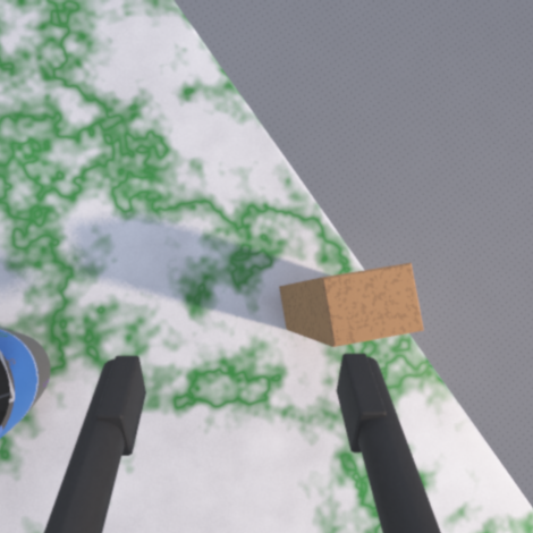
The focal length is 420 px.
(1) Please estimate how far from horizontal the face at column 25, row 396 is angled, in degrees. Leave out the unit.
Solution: 86
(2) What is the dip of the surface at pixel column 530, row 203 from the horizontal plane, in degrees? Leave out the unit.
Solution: 0
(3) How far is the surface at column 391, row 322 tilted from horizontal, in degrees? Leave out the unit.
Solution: 0
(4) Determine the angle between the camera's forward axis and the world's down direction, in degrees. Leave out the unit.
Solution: 9
